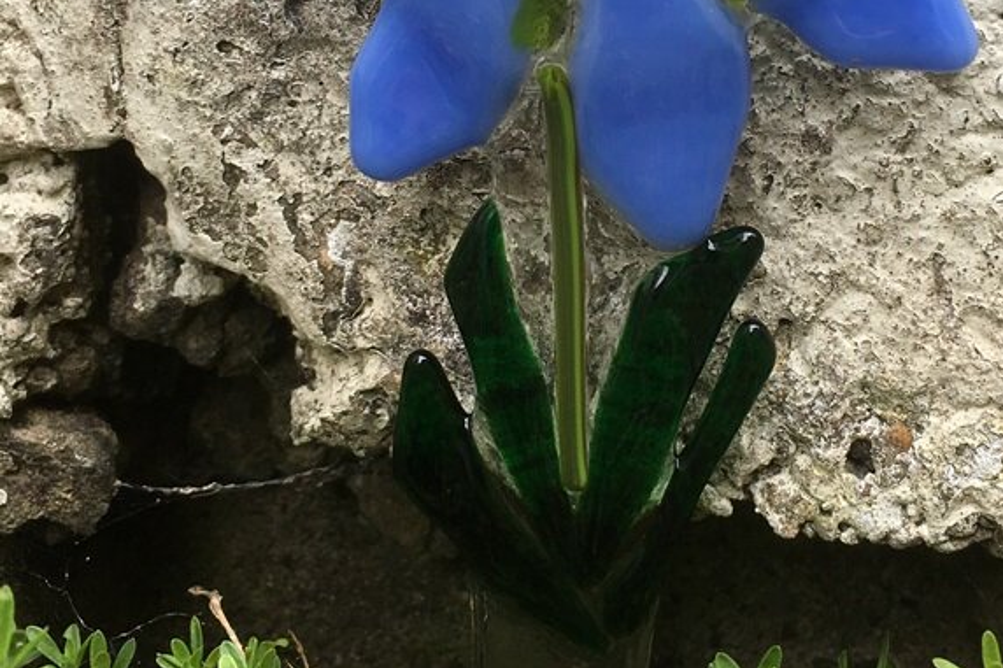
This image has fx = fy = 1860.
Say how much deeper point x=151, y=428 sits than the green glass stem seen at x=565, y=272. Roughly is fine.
7 cm
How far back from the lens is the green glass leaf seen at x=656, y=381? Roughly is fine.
33 cm
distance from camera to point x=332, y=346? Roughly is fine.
36 cm
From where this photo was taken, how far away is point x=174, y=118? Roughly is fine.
36 cm
